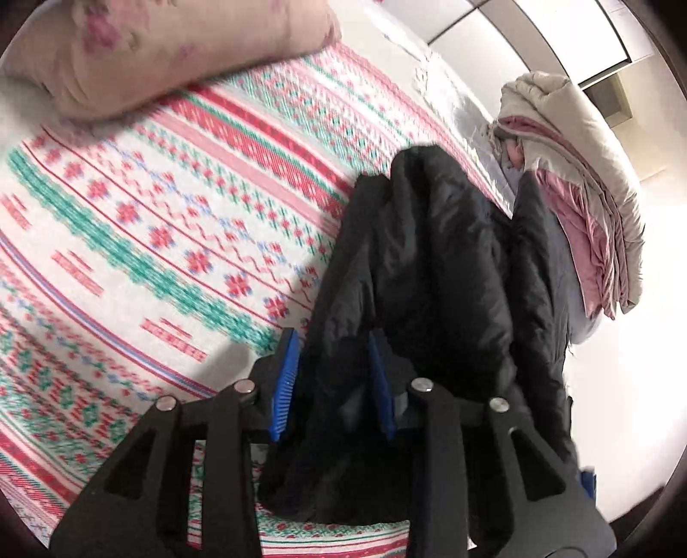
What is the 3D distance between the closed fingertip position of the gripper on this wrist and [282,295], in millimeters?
58

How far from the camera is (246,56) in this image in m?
0.161

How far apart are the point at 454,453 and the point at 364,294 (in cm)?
10.2

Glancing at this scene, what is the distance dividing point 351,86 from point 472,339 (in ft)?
1.125

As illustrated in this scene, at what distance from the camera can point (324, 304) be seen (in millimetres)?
155

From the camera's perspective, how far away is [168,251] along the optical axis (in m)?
0.138

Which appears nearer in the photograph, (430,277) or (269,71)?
(430,277)

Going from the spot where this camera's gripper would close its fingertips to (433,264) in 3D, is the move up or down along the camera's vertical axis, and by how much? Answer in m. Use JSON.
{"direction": "up", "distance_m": 0.040}

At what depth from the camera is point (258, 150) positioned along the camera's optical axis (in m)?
0.189

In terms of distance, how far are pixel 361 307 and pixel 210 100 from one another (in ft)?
0.682

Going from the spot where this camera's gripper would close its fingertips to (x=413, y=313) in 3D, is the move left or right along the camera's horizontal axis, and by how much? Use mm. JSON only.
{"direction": "right", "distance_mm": 47}

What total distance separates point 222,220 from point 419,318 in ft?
0.456

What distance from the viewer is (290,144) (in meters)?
0.209

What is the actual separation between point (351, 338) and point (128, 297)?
130 mm

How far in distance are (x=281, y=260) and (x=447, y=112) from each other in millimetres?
580

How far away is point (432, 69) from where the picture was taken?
0.614m

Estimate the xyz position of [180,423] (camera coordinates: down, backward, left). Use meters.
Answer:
(0.048, -0.063, 0.048)

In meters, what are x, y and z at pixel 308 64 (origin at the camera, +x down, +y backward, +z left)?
(-0.265, -0.258, 0.032)

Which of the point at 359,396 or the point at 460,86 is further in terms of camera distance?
the point at 460,86

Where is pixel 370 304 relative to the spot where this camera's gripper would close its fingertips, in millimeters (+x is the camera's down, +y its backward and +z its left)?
(-17, -15, -21)

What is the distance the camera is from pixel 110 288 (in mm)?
113

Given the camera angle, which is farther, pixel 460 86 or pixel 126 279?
pixel 460 86

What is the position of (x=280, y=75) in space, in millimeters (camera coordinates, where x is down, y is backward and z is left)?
(-214, -224, 57)

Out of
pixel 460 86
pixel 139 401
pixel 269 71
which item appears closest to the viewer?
pixel 139 401

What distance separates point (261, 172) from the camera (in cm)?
18.6

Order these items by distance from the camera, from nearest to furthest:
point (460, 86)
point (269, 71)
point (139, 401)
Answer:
point (139, 401)
point (269, 71)
point (460, 86)

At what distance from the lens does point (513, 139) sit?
1.666 ft
